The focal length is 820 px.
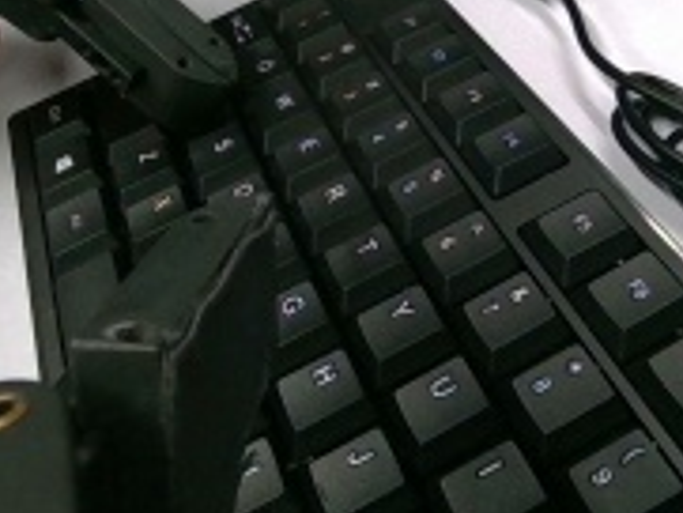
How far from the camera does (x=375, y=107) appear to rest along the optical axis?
0.661 feet

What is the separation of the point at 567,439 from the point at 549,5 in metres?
0.151

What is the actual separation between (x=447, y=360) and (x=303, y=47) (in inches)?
4.28

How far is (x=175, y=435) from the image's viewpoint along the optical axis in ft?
0.225

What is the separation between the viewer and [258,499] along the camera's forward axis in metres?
0.148

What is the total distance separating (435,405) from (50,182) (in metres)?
0.127

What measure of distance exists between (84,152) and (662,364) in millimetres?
158

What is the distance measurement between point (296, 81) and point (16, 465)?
16.7cm

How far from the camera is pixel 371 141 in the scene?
19.3 centimetres

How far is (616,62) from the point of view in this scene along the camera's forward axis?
218mm

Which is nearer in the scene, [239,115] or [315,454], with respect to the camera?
[315,454]

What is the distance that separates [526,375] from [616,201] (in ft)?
0.147

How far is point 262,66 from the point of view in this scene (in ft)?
0.742

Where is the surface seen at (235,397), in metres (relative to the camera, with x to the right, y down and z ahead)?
(-0.010, 0.013, 0.082)

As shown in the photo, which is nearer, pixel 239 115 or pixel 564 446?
pixel 564 446

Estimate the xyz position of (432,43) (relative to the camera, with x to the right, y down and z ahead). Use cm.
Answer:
(2.4, -5.6, 21.1)

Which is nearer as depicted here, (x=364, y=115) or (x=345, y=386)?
(x=345, y=386)

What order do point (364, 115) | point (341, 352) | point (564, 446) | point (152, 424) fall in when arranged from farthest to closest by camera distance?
1. point (364, 115)
2. point (341, 352)
3. point (564, 446)
4. point (152, 424)

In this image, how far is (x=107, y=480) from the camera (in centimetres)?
7.0

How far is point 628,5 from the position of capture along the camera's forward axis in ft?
0.757

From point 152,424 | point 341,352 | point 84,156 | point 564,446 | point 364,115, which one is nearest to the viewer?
point 152,424

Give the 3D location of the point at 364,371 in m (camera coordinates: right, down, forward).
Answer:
(0.005, 0.022, 0.163)

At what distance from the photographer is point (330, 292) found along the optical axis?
0.176 metres
